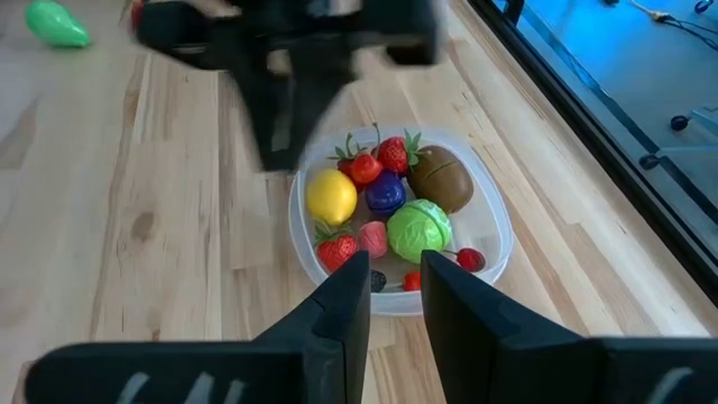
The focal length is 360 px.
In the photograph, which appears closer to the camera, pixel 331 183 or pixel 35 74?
pixel 331 183

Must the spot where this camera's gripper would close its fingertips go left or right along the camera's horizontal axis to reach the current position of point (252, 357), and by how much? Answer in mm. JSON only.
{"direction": "left", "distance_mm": 21}

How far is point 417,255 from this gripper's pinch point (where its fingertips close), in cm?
19.2

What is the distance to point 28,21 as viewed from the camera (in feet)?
1.37

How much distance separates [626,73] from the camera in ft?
7.51

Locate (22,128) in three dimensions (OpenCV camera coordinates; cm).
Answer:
(-35.4, -7.9, 37.4)

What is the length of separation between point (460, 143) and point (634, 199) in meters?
0.19

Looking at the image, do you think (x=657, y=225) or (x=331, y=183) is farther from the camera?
(x=657, y=225)

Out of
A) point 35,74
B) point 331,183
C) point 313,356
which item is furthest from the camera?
point 35,74

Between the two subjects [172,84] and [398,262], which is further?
[172,84]

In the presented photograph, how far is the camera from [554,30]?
2.57 m

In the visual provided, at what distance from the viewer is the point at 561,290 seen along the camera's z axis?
314 mm

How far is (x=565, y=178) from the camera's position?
393mm

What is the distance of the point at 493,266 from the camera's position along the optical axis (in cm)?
31.5

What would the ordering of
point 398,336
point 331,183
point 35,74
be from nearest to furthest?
point 398,336 < point 331,183 < point 35,74

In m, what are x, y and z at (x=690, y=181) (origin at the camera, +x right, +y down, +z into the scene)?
(1.580, -0.112, 1.750)

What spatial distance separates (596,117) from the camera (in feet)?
1.41

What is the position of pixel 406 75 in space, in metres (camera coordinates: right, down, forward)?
(0.056, -0.171, 0.484)

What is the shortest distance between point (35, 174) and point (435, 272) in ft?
1.37

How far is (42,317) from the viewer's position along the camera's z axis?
0.27 meters

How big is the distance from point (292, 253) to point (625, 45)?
3.10 meters

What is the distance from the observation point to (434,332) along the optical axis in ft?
0.29

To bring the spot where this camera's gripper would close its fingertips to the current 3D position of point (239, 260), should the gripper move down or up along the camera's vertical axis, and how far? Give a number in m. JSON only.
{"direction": "down", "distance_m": 0.029}

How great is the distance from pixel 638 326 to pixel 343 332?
342mm

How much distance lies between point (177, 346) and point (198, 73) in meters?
0.49

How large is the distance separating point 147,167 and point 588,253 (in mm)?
432

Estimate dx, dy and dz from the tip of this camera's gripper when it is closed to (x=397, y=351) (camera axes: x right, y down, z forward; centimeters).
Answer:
(1.4, 9.2, 16.3)
